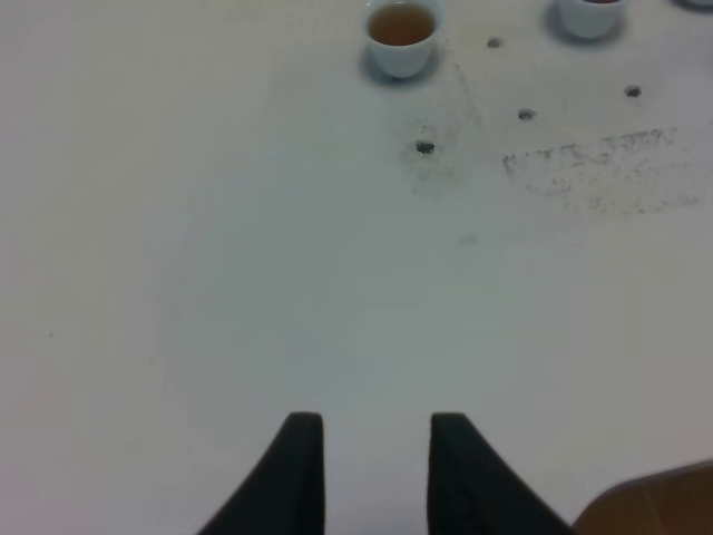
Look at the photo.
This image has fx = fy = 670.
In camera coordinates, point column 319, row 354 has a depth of 33.3 centimeters.
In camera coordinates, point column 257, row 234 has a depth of 37.9 centimeters.
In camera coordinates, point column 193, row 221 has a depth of 38.7 centimeters.
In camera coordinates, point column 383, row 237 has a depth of 37.1 centimeters.
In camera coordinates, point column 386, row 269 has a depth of 35.9 centimeters.
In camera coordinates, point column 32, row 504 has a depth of 30.2 centimeters.
